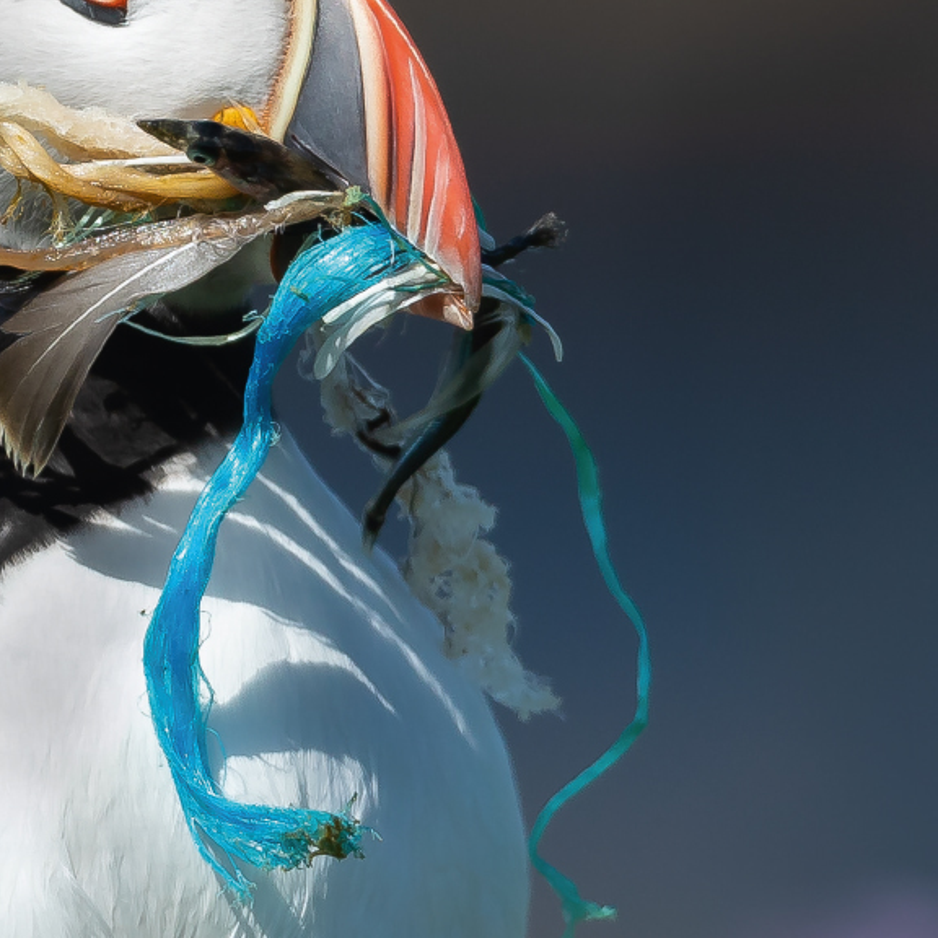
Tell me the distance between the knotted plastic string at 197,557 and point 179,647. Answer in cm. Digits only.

1.0

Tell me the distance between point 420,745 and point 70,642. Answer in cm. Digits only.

4.7

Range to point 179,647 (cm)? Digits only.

28.5

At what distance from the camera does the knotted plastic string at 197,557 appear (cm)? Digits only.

28.4

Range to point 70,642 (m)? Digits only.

0.301

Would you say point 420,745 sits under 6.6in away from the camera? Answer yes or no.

No

